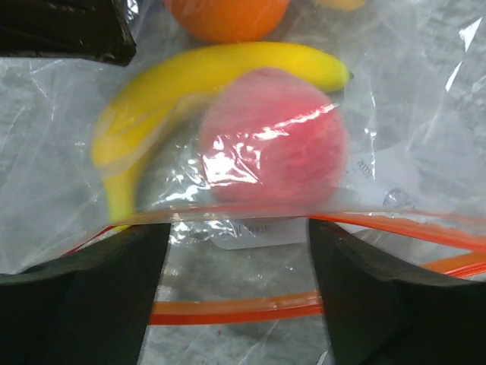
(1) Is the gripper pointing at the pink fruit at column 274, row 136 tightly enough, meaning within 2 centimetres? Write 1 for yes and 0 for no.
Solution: 0
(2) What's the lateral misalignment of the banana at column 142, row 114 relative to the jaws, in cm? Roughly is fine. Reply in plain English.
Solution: The left/right displacement of the banana at column 142, row 114 relative to the tool tip is 5 centimetres left.
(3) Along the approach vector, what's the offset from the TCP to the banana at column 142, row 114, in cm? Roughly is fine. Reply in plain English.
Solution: The fingertips would draw level with the banana at column 142, row 114 after a forward move of 5 centimetres.
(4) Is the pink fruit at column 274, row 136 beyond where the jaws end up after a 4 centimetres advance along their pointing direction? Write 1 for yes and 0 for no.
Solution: 0
